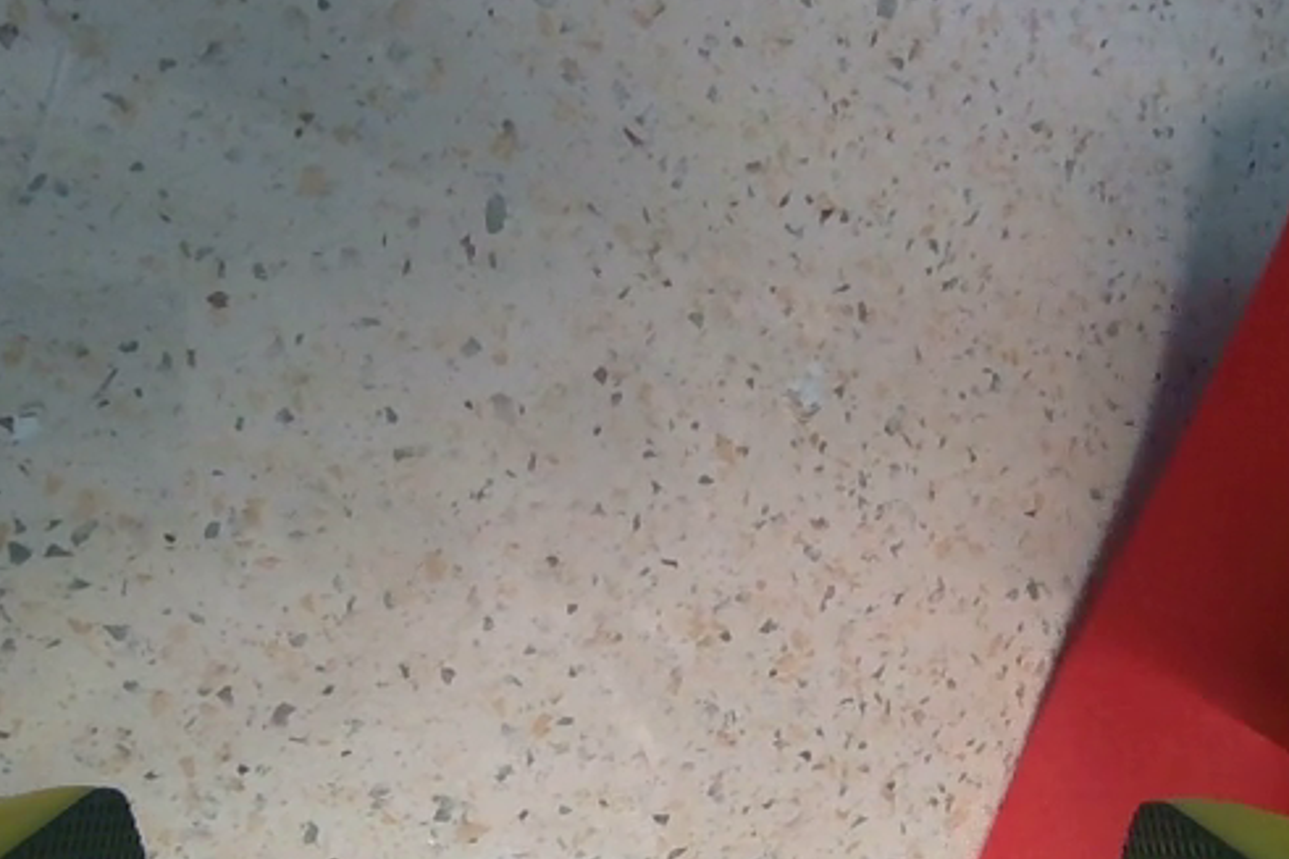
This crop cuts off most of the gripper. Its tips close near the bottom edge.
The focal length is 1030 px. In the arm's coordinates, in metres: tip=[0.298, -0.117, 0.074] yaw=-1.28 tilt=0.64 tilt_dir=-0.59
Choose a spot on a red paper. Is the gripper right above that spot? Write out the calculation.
Red paper: pixel (1282, 579)
Spot straight below the gripper: (408, 667)
Offset right in the picture ≈ 0.179 m
Offset up in the picture ≈ 0.002 m
Picture right, in the arm's axes = (cos(yaw), sin(yaw)) = (cos(-1.28), sin(-1.28)) = (0.287, -0.958)
Picture up, in the arm's axes = (-sin(yaw), cos(yaw)) = (0.958, 0.287)
Move = offset right · picture right + offset up · picture up = 0.179 · (0.287, -0.958) + 0.002 · (0.958, 0.287) = (0.053, -0.171) m
Target = tip + move = (0.298, -0.117) + (0.053, -0.171) = (0.351, -0.288) m
Length of the move = √(0.053² + (-0.171)²) = 0.179 m
Lined up (within 0.02 m)? 0.179 ≥ 0.02, so no
